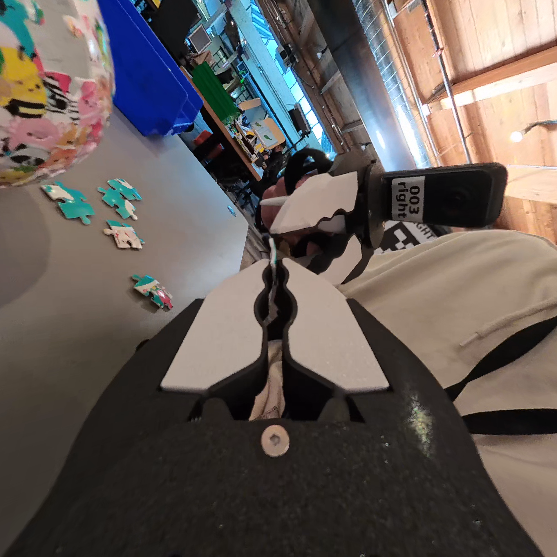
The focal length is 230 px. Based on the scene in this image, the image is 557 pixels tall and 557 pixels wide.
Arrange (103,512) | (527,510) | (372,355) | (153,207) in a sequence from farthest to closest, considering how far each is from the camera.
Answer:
(153,207), (527,510), (372,355), (103,512)

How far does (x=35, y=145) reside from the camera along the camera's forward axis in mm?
94

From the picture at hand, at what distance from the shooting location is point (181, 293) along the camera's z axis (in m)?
0.240

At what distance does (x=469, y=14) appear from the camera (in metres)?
2.495

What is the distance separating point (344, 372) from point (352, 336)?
0.015m

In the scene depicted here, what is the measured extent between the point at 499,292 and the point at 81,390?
1.275ft

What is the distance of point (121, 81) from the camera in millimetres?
348

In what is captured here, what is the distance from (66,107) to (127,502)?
5.22 inches

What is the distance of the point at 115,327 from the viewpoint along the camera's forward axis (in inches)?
6.27

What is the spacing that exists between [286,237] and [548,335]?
0.263 metres

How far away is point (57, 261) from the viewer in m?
0.151

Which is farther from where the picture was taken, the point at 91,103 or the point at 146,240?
the point at 146,240

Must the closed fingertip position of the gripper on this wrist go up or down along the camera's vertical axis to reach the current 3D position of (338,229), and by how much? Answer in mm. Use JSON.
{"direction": "up", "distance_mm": 33}

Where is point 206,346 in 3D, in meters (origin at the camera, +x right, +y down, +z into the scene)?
(-0.023, 0.022, 0.074)

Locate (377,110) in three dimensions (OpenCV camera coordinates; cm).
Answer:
(150.6, -256.2, 356.2)

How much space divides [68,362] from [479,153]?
478.0 centimetres

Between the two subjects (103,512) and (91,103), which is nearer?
(103,512)

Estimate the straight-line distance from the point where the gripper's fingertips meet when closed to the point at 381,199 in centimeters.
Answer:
13.0

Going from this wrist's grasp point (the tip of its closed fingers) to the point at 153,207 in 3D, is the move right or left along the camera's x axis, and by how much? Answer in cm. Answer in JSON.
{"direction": "left", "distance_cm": 15.3}

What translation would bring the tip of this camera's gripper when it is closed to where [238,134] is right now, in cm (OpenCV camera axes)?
(-24.7, -89.2, 132.3)

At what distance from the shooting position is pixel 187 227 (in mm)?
336

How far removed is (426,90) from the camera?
3373 mm

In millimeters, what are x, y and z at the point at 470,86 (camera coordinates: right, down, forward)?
(2242, -2248, 2730)

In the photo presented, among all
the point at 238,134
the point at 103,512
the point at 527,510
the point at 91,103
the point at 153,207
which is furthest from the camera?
the point at 238,134

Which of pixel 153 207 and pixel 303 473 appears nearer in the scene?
pixel 303 473

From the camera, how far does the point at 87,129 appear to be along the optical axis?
10.7 cm

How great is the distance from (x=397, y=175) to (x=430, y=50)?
173.79 inches
